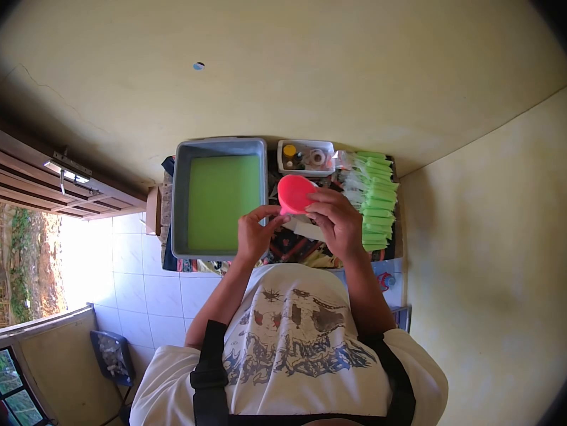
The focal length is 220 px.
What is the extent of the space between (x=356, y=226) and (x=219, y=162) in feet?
2.09

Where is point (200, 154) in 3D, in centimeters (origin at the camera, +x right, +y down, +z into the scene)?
(-30.3, -21.7, 74.2)

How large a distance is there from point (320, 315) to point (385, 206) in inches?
21.00

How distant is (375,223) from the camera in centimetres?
75.5

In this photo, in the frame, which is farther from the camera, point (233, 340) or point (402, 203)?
point (402, 203)

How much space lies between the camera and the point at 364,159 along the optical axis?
0.83m

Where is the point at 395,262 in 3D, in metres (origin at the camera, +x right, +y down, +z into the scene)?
(0.736, 0.317, 1.263)

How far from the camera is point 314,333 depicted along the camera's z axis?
31.4 cm

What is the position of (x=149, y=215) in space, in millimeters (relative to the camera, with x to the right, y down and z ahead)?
(-773, 14, 1094)

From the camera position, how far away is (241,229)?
1.432 feet

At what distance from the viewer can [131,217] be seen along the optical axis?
4.517 ft

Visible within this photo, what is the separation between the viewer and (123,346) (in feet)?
3.67

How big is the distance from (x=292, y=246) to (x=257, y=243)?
369 mm

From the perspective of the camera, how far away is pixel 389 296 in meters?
1.26

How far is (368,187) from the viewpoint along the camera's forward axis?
760 millimetres

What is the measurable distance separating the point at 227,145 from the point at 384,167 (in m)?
0.62

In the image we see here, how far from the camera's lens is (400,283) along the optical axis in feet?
3.87

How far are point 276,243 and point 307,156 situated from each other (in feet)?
1.15

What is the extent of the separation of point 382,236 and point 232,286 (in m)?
0.61
